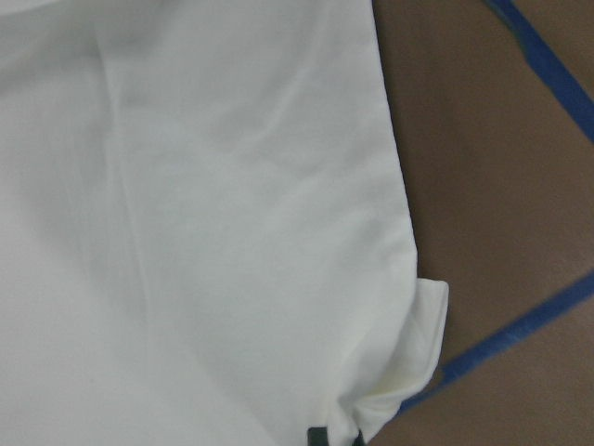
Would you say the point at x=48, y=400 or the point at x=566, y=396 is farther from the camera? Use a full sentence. Out of the point at x=48, y=400 and the point at x=566, y=396, the one further from the camera is the point at x=48, y=400.
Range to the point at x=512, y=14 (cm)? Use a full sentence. Along the camera's viewing axis, the point at x=512, y=14 is 17.6 centimeters out.
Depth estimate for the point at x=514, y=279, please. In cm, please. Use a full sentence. The point at x=514, y=279 is at a depth of 19.7 centimeters.
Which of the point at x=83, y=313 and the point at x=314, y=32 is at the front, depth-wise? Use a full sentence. Of the point at x=314, y=32 and the point at x=83, y=313, the one nearer the lens is the point at x=314, y=32.
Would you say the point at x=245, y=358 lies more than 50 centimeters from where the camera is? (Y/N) N.
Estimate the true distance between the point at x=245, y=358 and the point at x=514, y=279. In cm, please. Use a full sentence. The point at x=245, y=358 and the point at x=514, y=279 are 13.6 centimeters apart.
